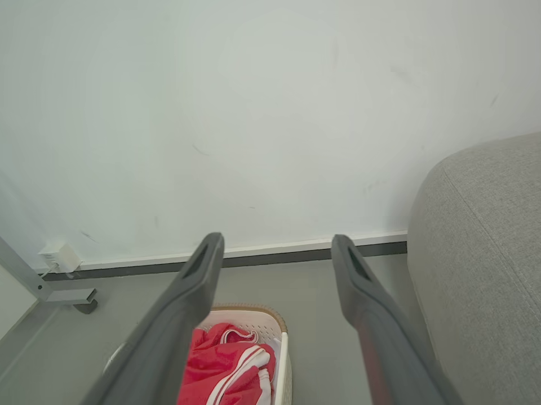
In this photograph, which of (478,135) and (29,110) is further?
(29,110)

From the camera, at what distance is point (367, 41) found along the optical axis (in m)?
0.469

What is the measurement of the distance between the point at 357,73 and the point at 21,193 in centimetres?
94.8

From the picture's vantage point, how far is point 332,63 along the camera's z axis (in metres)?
0.496

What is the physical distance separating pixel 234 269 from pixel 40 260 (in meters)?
0.710

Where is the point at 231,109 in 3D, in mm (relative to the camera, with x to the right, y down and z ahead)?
(-78, -186, 572)

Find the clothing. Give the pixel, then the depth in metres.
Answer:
(231, 360), 0.427 metres

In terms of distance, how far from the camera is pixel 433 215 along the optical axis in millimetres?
371

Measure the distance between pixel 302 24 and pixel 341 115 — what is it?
0.168 metres

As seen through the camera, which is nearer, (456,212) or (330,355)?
(456,212)

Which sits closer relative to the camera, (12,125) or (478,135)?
(478,135)

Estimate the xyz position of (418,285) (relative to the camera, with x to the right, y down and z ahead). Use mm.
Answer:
(248, 138, 437)

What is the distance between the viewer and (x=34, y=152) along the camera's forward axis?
2.341 feet

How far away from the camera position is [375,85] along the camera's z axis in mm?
502

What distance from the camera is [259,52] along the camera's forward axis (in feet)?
1.664

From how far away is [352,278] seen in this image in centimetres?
8.3

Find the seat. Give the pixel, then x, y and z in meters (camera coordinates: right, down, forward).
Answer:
(536, 253), at (0.238, 0.045, 0.224)

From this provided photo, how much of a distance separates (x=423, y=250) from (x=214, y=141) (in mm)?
460

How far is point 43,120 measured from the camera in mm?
657
